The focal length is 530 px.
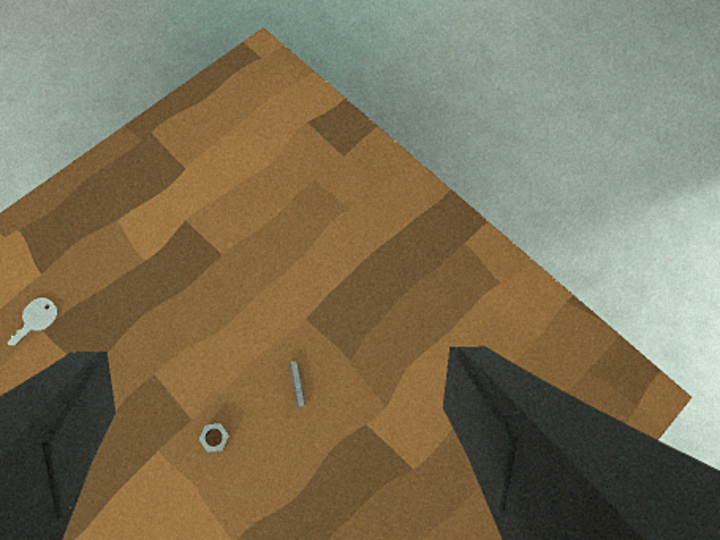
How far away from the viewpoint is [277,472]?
15.11 inches

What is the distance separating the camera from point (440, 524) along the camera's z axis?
0.391 metres

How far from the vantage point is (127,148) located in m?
0.460

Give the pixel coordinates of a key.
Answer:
[35, 319]

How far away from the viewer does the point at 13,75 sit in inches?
50.12

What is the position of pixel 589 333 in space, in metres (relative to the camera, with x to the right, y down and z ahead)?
(0.181, 0.052, 0.466)

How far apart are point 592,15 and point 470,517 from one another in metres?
1.613

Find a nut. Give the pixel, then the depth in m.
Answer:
(204, 437), 0.374 m

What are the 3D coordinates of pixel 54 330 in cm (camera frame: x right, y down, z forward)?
(-24.5, 4.8, 39.1)

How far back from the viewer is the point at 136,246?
0.428 m

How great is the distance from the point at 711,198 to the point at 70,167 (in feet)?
4.883

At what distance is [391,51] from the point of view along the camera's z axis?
147.8 cm

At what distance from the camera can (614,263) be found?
134.2 centimetres

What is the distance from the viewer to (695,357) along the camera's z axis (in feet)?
4.220
